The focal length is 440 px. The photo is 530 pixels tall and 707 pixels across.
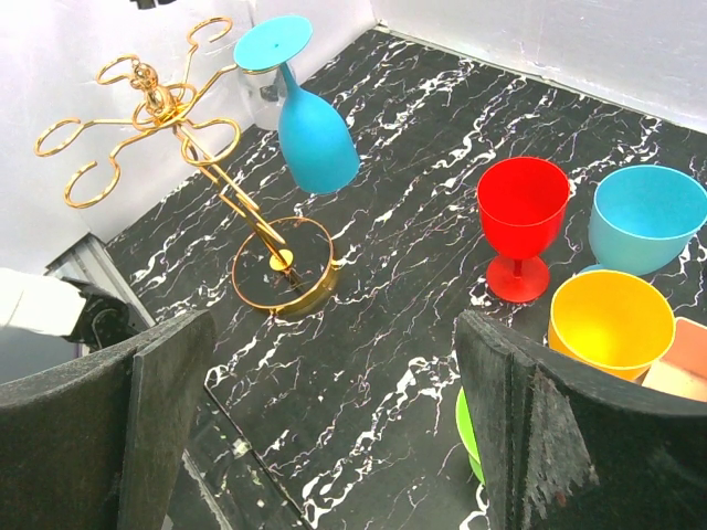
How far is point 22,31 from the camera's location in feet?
1.929

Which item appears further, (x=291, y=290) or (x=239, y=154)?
(x=239, y=154)

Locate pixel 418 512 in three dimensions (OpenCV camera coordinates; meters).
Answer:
(0.064, 0.245, 0.433)

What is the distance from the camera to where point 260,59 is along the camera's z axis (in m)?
0.380

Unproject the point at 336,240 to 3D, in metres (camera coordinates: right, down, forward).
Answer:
(-0.026, -0.043, 0.643)

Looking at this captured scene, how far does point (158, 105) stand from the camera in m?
0.389

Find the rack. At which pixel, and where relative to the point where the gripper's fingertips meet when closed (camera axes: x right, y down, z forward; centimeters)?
(164, 104), offset (-16.4, -16.6, 24.2)

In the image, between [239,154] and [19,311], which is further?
[239,154]

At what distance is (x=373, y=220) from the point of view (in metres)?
0.645

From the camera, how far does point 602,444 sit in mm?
66

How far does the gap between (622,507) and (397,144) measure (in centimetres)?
69.5

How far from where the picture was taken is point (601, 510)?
70 mm

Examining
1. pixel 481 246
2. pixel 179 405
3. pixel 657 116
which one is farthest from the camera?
pixel 657 116

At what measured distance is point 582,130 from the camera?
0.633 meters

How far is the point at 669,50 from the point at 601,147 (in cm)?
14.2

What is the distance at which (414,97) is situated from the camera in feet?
2.516

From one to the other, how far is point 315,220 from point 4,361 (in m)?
0.553

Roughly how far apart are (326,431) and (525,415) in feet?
1.443
